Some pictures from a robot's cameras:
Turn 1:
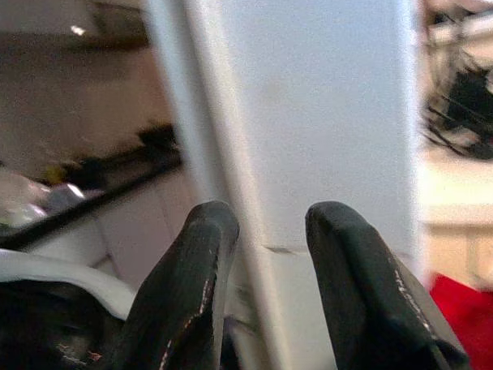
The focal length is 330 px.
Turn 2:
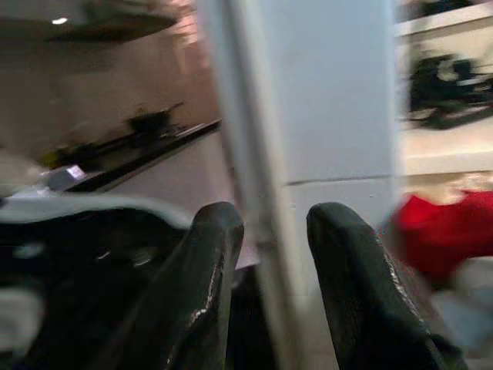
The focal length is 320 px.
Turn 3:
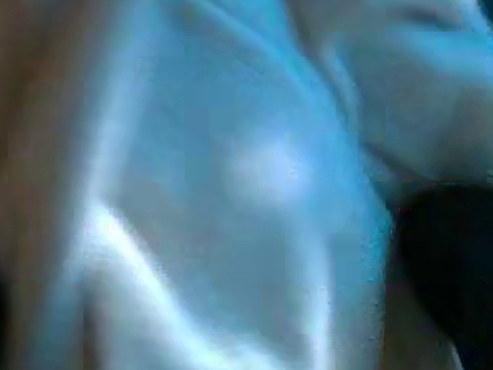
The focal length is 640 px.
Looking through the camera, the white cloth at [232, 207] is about seven centimetres away.
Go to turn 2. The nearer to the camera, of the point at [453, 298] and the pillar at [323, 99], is the point at [453, 298].
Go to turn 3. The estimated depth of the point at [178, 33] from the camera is seven centimetres.
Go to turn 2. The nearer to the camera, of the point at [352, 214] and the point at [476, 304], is the point at [352, 214].
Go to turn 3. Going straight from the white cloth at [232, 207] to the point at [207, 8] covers two centimetres.
